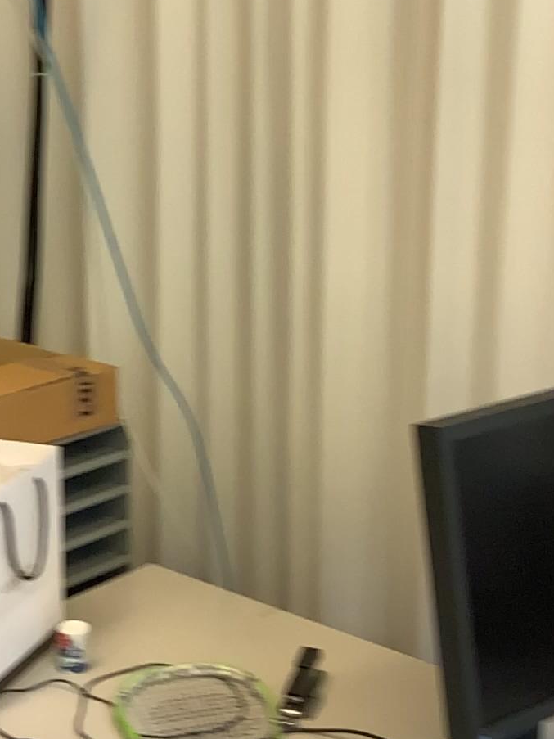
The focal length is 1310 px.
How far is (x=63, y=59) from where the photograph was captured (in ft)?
7.90

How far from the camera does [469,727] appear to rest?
4.66 feet

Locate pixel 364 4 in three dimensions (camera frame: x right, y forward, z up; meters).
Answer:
(0.14, 2.04, 0.57)

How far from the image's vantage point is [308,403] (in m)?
2.26

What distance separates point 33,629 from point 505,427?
792mm

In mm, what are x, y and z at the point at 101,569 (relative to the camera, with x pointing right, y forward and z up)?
(-296, 2189, -334)

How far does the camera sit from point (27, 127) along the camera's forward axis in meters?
2.54

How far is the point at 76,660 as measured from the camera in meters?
1.89

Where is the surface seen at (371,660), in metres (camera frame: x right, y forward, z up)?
(0.13, 1.91, -0.42)

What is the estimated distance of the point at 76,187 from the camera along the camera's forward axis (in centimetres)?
241

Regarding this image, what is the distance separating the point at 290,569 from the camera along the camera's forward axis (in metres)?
2.38

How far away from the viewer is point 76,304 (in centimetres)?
254

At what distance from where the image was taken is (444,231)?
205 centimetres
